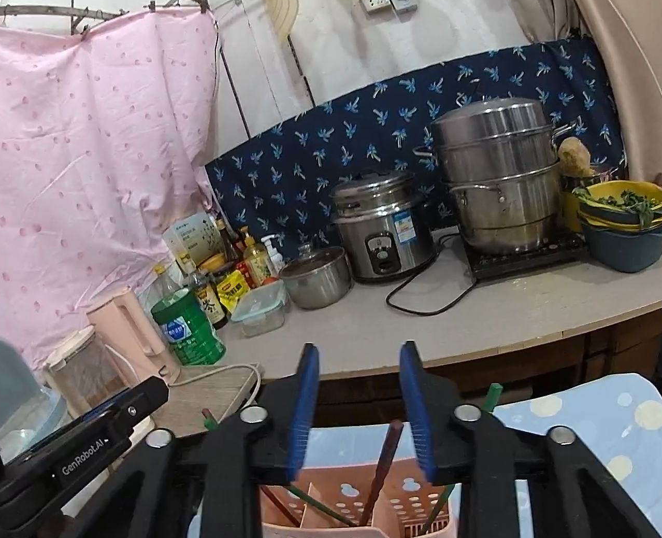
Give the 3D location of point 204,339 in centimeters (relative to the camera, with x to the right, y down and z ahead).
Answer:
(-30.6, 16.6, 71.9)

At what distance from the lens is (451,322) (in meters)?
0.56

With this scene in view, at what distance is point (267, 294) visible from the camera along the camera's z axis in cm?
85.5

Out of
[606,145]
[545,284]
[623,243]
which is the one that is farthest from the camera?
[606,145]

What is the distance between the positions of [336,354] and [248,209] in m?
0.77

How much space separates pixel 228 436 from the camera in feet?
0.23

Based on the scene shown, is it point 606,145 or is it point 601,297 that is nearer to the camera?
point 601,297

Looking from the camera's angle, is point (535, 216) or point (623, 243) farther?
point (535, 216)

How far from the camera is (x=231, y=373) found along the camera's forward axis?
617 mm

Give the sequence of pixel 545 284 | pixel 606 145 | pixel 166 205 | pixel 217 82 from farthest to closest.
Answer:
pixel 217 82 > pixel 166 205 > pixel 606 145 > pixel 545 284

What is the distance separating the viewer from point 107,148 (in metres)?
0.75

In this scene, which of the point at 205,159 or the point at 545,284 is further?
the point at 205,159

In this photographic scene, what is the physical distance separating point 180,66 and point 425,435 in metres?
1.28

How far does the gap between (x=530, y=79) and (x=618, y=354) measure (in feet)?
2.67

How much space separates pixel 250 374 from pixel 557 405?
0.53 meters

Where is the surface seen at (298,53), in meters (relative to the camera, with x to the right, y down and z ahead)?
(-0.134, -0.776, 0.970)

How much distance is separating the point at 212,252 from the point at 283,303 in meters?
0.46

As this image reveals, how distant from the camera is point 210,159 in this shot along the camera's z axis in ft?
3.81

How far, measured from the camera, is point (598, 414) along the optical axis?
273 mm

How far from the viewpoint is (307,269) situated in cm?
80.8

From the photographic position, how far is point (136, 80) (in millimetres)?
774

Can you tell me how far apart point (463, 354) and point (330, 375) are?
238 millimetres

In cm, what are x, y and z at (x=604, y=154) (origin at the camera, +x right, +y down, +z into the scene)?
(77.5, -34.0, 62.6)
